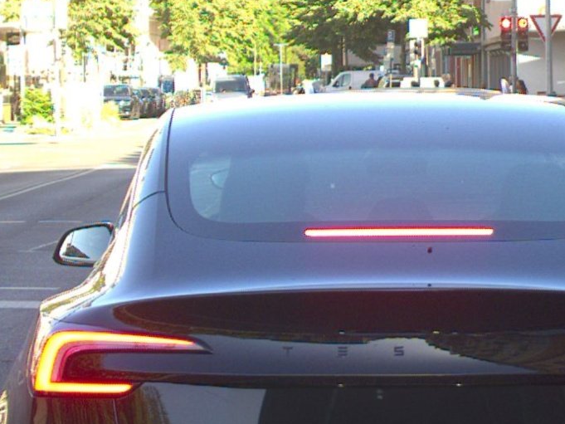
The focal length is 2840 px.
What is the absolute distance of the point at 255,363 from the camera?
5.66 meters

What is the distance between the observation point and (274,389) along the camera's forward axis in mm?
5787

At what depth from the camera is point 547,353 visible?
567 cm

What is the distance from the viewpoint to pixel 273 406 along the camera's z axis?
19.0 feet

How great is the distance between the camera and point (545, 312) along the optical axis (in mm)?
5741

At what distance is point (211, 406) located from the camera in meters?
5.77
